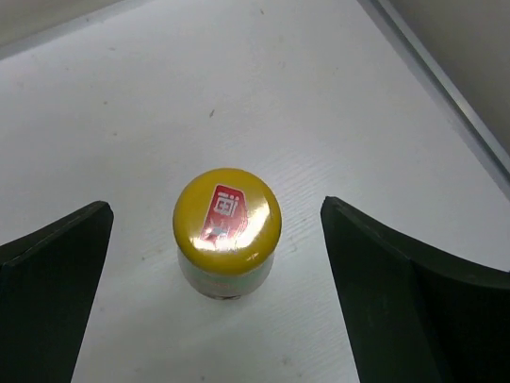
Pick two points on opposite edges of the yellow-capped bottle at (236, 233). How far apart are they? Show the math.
True size ~ 3.2 cm
Opposite edges: (174, 233), (280, 233)
Apparent size = 280 - 174 = 106 px
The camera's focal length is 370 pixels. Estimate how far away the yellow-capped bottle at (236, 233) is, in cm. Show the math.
Depth = focal length * true size / apparent size = 370 * 3.2 / 106 = 11.2 cm
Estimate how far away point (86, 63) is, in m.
0.346
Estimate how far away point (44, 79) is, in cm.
33.9
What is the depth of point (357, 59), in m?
0.352
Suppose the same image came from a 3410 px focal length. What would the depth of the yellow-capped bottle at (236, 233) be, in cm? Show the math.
Depth = focal length * true size / apparent size = 3410 * 3.2 / 106 = 102.9 cm
